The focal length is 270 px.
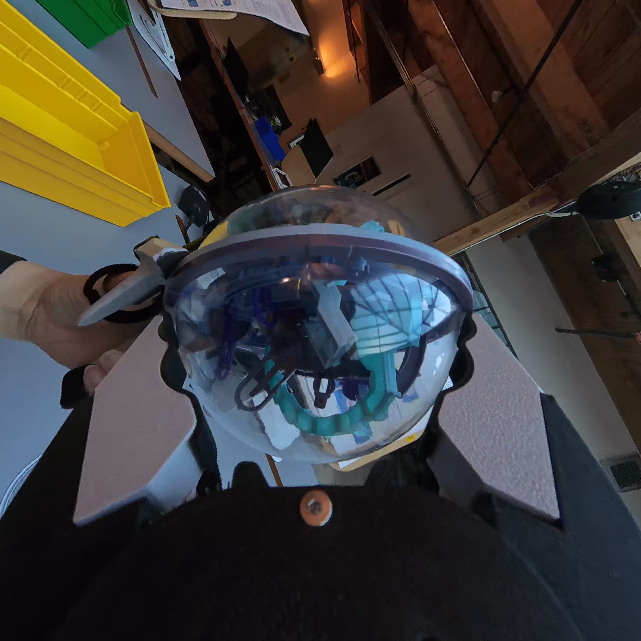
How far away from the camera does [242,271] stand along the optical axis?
0.332 feet

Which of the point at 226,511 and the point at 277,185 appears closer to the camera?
the point at 226,511

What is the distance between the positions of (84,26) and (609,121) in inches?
143.15

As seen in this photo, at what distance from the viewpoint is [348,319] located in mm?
106

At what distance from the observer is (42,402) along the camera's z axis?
0.940ft

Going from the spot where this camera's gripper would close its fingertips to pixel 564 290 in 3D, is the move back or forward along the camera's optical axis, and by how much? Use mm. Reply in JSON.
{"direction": "forward", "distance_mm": 3355}

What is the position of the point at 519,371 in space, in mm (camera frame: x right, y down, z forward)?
(63, 16, 86)

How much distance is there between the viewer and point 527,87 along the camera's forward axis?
2.380 metres

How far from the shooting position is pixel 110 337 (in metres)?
0.191

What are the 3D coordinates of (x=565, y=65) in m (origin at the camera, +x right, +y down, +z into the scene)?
(2.197, -2.293, 2.416)

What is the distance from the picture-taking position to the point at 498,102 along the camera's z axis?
3.474 meters

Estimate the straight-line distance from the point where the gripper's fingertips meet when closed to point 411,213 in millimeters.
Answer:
5020

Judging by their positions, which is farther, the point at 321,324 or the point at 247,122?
the point at 247,122

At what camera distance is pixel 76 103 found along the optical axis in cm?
44.4

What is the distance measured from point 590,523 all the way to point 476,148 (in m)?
5.591

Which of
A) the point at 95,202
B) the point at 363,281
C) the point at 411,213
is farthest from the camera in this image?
the point at 411,213

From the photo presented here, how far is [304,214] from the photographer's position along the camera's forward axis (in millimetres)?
107

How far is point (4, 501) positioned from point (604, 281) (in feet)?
14.233

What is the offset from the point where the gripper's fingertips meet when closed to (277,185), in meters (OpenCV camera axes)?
(-0.304, -0.939, 1.748)

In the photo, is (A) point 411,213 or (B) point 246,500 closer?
(B) point 246,500

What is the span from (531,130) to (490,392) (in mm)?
4504

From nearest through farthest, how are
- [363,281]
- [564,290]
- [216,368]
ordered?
1. [363,281]
2. [216,368]
3. [564,290]

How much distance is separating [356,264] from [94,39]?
30.95 inches

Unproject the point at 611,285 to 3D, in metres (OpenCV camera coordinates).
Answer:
(3.267, -0.392, 3.023)

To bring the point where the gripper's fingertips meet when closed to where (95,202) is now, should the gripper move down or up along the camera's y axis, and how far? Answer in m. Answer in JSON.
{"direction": "up", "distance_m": 0.168}

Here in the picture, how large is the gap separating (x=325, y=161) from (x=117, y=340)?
205.8 centimetres

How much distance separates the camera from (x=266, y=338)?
0.112m
